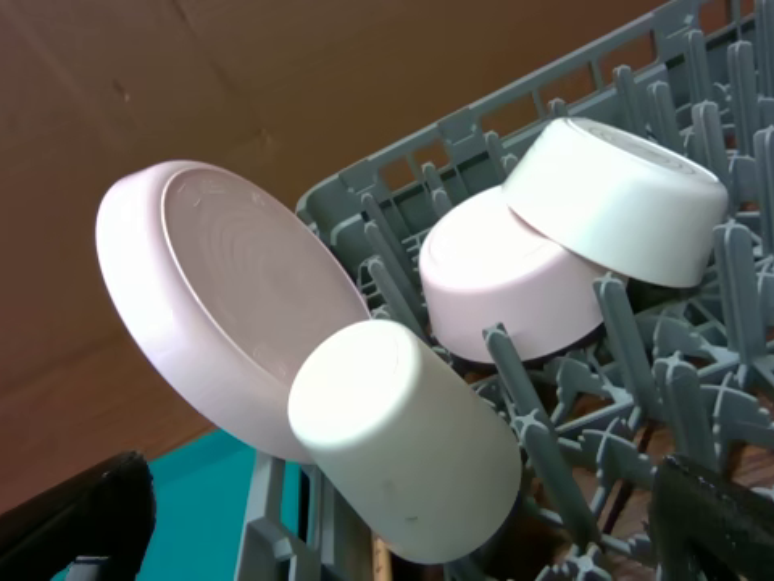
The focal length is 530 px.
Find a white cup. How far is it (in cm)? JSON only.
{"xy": [410, 443], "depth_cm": 17.9}
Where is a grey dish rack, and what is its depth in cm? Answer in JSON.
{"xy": [744, 363], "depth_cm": 24.7}
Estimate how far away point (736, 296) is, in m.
0.227
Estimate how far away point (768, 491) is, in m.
0.211
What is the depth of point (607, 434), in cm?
22.8
